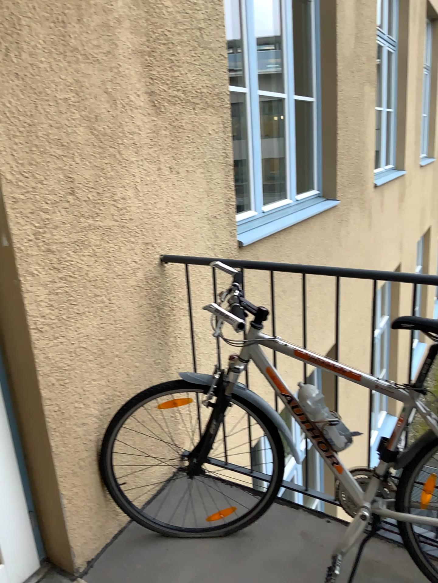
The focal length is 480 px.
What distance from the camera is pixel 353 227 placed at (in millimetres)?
4812

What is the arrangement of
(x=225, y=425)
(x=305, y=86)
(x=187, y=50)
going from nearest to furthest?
(x=187, y=50), (x=225, y=425), (x=305, y=86)

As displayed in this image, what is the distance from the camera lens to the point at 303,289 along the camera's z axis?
259cm

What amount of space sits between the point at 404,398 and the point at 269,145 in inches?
88.8

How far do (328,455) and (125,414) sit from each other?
0.75 meters

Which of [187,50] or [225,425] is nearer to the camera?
[187,50]

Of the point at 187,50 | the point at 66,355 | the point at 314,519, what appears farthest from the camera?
the point at 187,50

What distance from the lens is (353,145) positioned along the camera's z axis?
183 inches

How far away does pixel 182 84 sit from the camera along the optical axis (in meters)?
2.10

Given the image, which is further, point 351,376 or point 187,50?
point 187,50

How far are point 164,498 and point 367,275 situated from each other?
4.18 feet

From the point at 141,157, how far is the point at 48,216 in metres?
0.53

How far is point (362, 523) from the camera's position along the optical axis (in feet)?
5.94

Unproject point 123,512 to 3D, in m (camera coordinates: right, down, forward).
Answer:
(-0.37, 0.90, 1.92)

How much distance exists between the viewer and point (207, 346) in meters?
2.42

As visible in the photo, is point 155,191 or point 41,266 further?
point 155,191

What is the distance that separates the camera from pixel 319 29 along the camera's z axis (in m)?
3.90

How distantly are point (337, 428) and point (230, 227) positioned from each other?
1302 millimetres

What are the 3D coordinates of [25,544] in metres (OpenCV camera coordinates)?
(-0.69, 0.93, 1.74)

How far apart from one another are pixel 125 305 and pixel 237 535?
39.1 inches

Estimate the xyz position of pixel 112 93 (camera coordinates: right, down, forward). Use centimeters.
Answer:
(-38, -68, 173)

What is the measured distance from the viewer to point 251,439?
3.00 m

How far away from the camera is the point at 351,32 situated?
4270 millimetres
